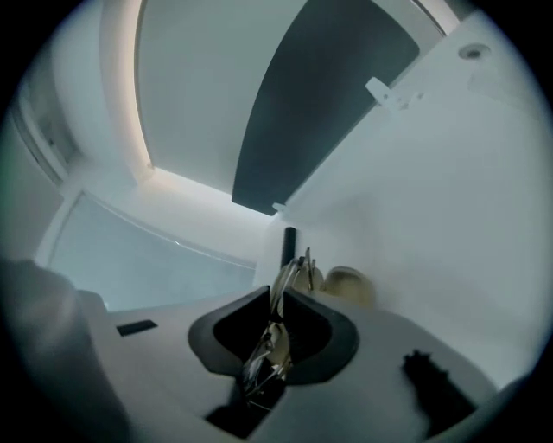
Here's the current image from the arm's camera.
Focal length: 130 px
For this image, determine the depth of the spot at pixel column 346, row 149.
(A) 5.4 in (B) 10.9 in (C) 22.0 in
B
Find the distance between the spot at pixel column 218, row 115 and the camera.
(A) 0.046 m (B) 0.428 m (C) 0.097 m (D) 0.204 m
B
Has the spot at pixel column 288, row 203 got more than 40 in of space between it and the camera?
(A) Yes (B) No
B
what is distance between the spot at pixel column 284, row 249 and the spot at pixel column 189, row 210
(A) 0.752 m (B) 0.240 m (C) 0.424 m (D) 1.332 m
A
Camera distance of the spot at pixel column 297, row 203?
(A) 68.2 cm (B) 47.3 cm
B
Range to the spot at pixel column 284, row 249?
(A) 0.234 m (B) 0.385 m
B
